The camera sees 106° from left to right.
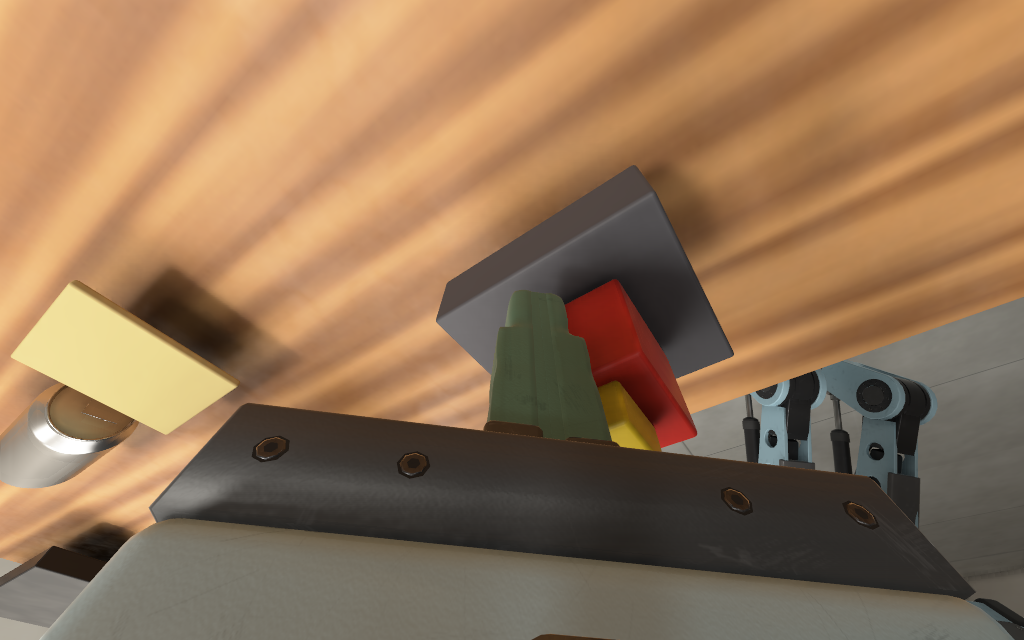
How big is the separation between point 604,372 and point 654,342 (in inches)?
2.10

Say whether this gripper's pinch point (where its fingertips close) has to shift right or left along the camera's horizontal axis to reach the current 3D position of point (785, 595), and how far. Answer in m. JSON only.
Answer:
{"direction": "right", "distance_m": 0.026}

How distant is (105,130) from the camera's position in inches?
8.68

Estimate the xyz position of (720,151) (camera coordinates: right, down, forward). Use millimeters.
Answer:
(117, -95, 218)

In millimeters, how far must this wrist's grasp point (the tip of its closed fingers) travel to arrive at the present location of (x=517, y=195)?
112

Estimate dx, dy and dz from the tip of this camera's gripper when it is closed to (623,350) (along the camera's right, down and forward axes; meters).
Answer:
(0.032, 0.014, -0.011)

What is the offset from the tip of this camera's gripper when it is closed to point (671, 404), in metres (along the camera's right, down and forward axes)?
(0.054, 0.036, 0.000)

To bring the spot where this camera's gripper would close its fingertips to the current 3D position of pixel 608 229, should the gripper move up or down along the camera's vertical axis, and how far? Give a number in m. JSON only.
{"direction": "up", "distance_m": 0.036}

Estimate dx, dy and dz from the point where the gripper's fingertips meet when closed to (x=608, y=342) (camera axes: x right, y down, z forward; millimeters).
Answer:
(29, 11, -4)

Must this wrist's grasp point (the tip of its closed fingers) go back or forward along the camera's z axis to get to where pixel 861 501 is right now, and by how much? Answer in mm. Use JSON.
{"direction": "back", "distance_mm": 88}

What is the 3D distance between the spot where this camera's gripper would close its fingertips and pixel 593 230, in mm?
47

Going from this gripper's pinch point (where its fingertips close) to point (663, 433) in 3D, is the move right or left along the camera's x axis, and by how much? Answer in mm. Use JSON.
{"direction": "right", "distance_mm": 56}

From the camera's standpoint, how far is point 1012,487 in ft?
5.713

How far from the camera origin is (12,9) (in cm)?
18.8

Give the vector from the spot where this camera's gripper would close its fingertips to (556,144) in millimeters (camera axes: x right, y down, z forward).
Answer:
(17, -97, 65)

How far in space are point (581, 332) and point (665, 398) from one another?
0.136 ft

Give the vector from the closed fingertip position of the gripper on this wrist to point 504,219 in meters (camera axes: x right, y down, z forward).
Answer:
(-0.013, -0.062, 0.094)

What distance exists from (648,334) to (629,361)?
44 millimetres

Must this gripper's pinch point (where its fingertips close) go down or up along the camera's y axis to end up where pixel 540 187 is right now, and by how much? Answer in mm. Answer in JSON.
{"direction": "up", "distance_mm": 78}

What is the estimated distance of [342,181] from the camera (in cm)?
23.4
